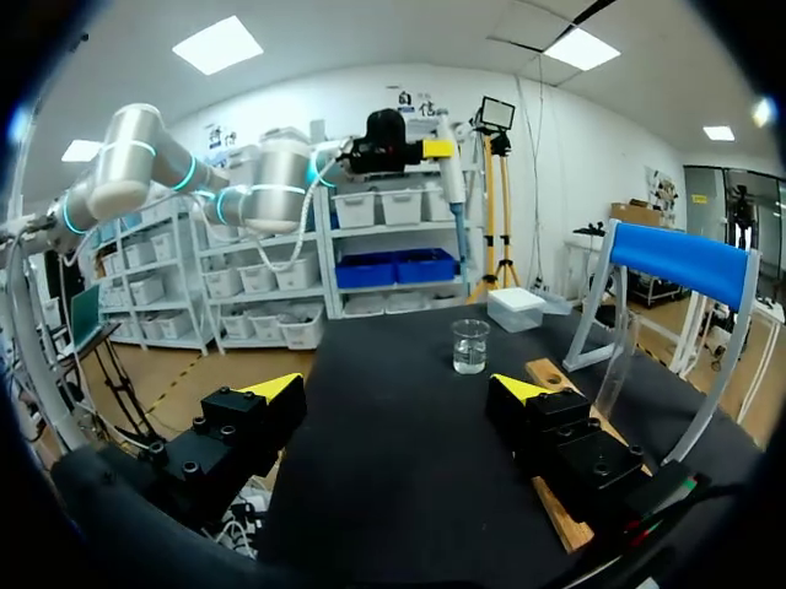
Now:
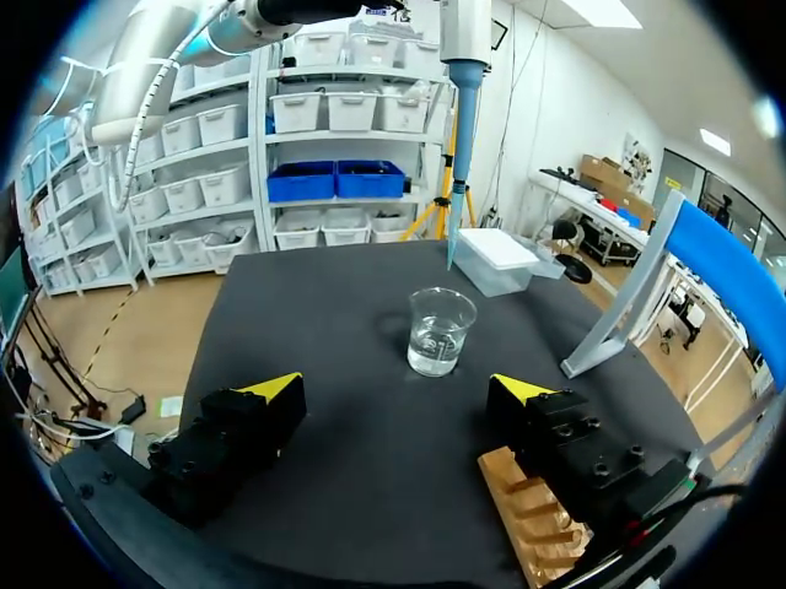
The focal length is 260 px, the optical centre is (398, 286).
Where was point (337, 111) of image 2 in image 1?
[390, 207]
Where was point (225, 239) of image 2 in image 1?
[297, 320]
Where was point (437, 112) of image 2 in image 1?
[474, 198]
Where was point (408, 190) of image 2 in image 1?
[458, 272]
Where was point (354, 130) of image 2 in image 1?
[406, 223]
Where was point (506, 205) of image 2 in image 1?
[550, 273]
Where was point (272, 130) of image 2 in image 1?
[336, 226]
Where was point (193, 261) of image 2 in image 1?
[266, 337]
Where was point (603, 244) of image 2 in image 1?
[645, 286]
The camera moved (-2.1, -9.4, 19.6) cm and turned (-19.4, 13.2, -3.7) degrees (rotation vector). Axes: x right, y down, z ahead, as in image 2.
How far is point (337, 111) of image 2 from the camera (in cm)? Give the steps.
Match in image 1: (390, 207)
Lens distortion: too large to triangulate
Depth ~ 116.2 cm
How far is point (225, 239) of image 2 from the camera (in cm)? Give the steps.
Match in image 1: (297, 320)
Lens distortion: too large to triangulate
Depth ~ 152.1 cm
